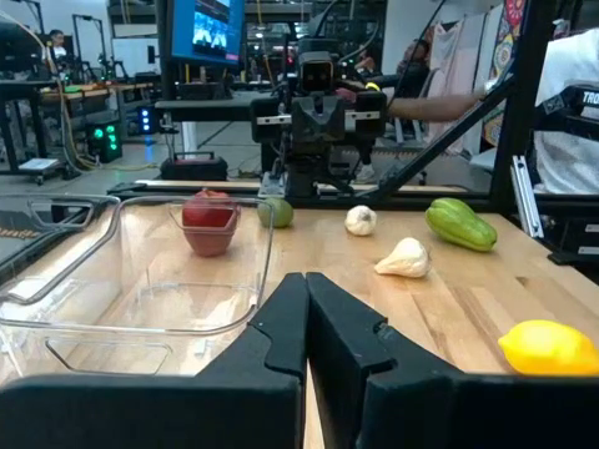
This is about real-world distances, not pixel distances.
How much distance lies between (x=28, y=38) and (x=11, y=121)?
2.898 feet

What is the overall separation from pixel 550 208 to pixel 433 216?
11.74 inches

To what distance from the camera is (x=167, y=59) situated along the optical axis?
4.246 ft

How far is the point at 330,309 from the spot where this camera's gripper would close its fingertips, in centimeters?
2.7

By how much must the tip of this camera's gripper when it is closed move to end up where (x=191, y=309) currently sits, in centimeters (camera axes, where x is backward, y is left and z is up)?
(-31.8, 11.8, -7.2)

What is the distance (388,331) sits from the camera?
74 mm

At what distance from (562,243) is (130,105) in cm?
476.4

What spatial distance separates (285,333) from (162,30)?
1.411m

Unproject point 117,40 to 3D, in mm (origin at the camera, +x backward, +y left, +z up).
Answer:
(-4196, 1953, 1980)

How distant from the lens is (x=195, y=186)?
860 millimetres

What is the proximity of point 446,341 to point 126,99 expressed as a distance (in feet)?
16.205

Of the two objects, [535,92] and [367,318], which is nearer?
[367,318]

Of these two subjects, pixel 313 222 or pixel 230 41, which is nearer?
pixel 313 222

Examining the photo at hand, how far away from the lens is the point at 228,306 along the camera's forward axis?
439 mm

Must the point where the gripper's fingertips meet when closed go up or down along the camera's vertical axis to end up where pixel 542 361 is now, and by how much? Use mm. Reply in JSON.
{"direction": "down", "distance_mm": 88}

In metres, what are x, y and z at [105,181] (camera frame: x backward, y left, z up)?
(-3.594, 1.791, 0.397)

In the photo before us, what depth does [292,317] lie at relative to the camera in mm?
79

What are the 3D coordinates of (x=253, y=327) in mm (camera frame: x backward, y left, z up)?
(-74, 9, -19)

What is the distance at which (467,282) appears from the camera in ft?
1.679

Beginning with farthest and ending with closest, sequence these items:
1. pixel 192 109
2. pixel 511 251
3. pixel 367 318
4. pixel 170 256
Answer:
1. pixel 192 109
2. pixel 511 251
3. pixel 170 256
4. pixel 367 318

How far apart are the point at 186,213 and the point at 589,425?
0.542 metres

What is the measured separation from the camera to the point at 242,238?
614 millimetres

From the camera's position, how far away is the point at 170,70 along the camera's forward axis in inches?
52.93

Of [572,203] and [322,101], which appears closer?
[322,101]

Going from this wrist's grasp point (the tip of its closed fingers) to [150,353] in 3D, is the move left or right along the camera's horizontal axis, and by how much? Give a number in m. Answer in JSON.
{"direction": "left", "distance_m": 0.139}

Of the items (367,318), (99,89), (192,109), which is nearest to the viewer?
(367,318)

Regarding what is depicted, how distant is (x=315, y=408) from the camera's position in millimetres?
311
